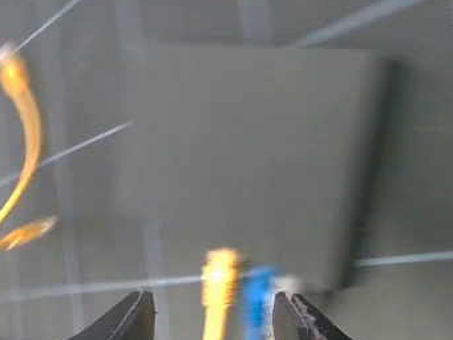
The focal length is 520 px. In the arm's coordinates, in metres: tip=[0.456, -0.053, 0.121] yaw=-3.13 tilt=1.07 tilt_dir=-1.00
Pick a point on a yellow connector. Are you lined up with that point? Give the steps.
Yellow connector: pixel (219, 274)
Spot straight below the gripper: (390, 275)
Error right in the picture ≈ -0.089 m
Error up in the picture ≈ -0.005 m
Picture right, in the arm's axes = (cos(yaw), sin(yaw)) = (cos(-3.13), sin(-3.13)) = (-1.000, -0.012)
Picture up, in the arm's axes = (-sin(yaw), cos(yaw)) = (0.012, -1.000)
Move = error right × picture right + error up × picture up = -0.089 × (-1.000, -0.012) + (-0.005) × (0.012, -1.000) = (0.089, 0.006) m
Goal = tip + move = (0.456, -0.053) + (0.089, 0.006) = (0.545, -0.047) m
Length of the move = √(0.089² + 0.006²) = 0.089 m
Lined up (within 0.02 m)? 0.089 ≥ 0.02, so no
